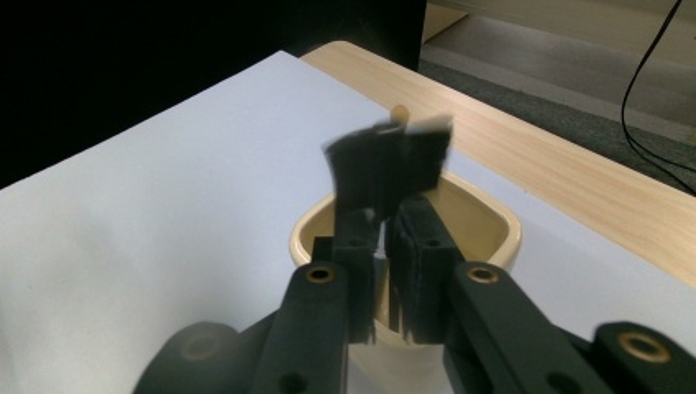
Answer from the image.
1. how far away is pixel (568, 179) from the camera in this shot
32 centimetres
2. As seen in the photo, which lies farther from the camera: pixel (32, 233) or pixel (586, 82)?
Pixel (586, 82)
3. Next: depth of pixel (53, 179) minus depth of pixel (440, 322).
32 centimetres
